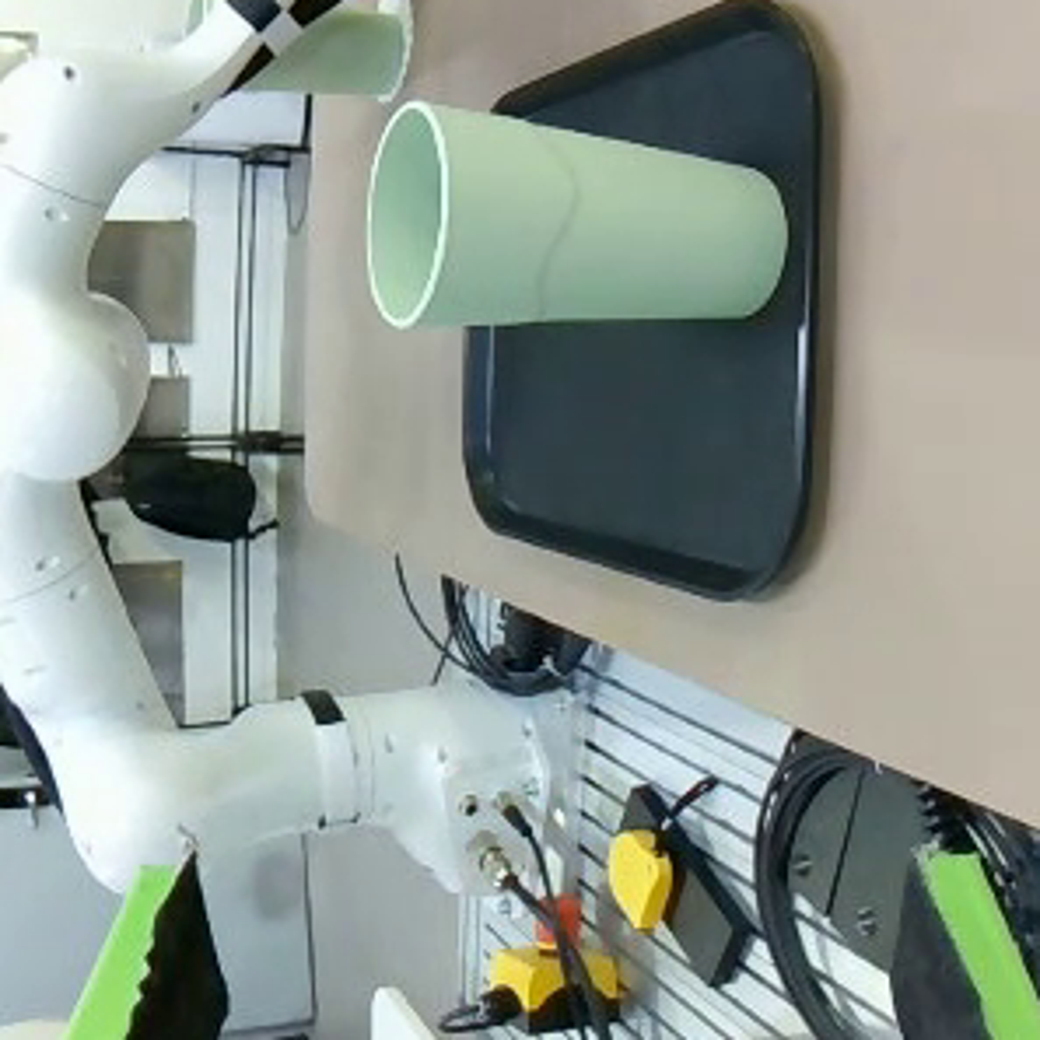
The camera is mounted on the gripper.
How far does the pale mint-green plastic cup at x=505, y=222 extend at its longest (inches)? No need to be exact.

~7 in

i need the depth for the pale mint-green plastic cup at x=505, y=222
(in inches) No need to be exact.

~18 in

Along the viewing direction, how far away is the black tray at x=632, y=446 (inches)? No need to be exact.

~25 in

How wide is the pale mint-green plastic cup at x=505, y=222 where the fingers would close on it (inches)? No need to be exact.

~3 in

